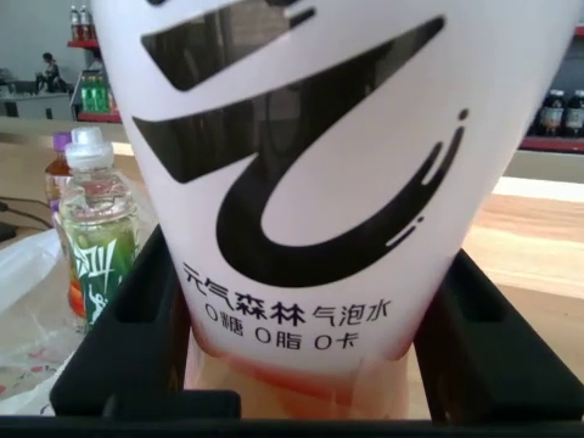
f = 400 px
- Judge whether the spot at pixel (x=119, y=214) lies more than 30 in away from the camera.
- nope
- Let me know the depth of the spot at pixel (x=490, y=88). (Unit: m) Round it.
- approx. 0.05 m
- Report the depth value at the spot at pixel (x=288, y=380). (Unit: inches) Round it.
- approx. 3 in
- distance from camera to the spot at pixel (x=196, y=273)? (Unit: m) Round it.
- approx. 0.07 m
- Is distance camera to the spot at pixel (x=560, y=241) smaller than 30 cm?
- nope
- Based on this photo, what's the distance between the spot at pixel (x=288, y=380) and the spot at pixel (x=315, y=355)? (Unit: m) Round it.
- approx. 0.01 m
